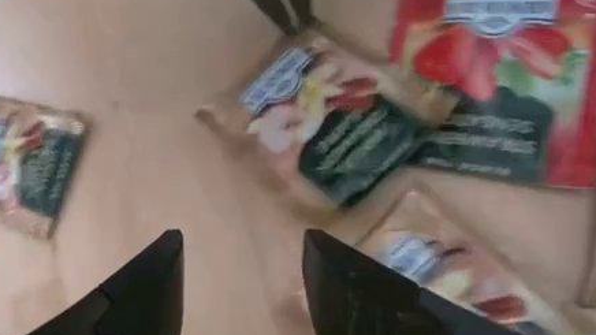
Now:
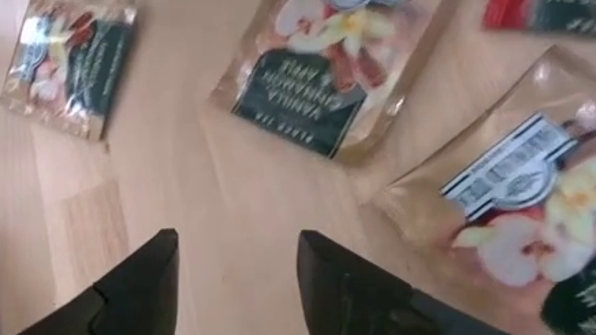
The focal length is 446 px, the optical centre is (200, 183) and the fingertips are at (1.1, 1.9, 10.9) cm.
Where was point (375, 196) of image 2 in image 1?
[287, 301]
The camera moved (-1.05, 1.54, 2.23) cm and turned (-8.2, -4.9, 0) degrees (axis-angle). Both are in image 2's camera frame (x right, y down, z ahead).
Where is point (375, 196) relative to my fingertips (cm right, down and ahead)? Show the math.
Match in image 1: (287, 301)
Lens distortion: small
With the camera's turn undone = (287, 301) rotated by (8.2, 4.9, 0) degrees = (324, 236)
Shift in x = 324 − 375 = -51 px
Pixels from centre = 324 − 200 = 124 px
Depth = (focal length × move right − pixels from centre × move ahead) ÷ shift = (446 × (-1.05) − 124 × 2.23) ÷ (-51) = (-468.3 − 276.52) ÷ (-51) = -744.82 ÷ (-51) = 14.6 cm
Right of the camera = (x − centre x) × depth ÷ focal length = (375 − 200) × 14.6 ÷ 446 = 5.7 cm
Down from the camera = (y − centre y) × depth ÷ focal length = (196 − 183) × 14.6 ÷ 446 = 0.4 cm
Offset = (right, down, depth) − fingertips = (5.7, 0.4, 14.6) − (1.1, 1.9, 10.9) = (4.6, -1.5, 3.7) cm
Is that point where the fingertips would close? no
